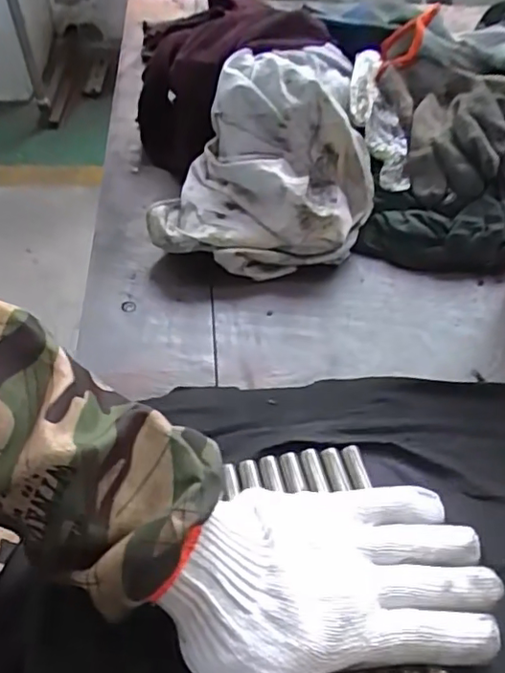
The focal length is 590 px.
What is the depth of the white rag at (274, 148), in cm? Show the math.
Opposite edges: (259, 53), (259, 281)
Real span: about 21.4 cm
Apparent span = 281 - 53 = 228 px
Depth = focal length * real span / apparent span = 590 * 21.4 / 228 = 55.4 cm
